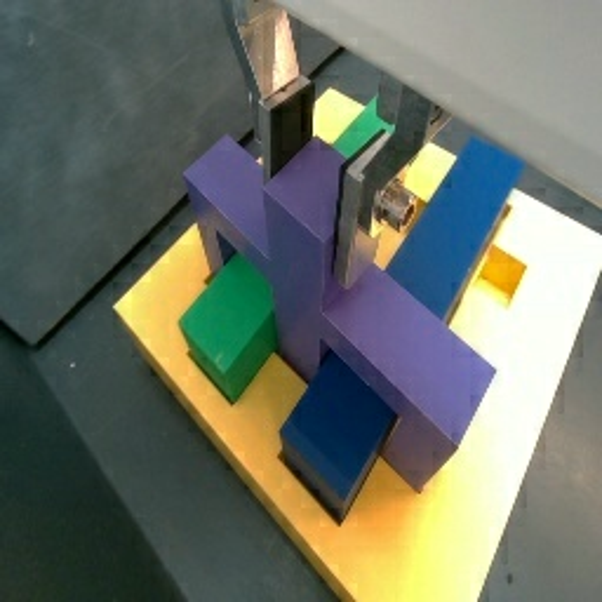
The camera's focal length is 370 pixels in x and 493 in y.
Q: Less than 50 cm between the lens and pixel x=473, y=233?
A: Yes
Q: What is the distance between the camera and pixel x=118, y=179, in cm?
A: The depth is 31.7 cm.
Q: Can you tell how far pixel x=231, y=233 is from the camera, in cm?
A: The depth is 18.5 cm.
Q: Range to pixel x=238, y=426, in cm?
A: Its depth is about 19.8 cm.
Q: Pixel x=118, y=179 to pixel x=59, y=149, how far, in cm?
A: Approximately 4.5 cm.
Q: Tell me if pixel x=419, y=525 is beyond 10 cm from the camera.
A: Yes
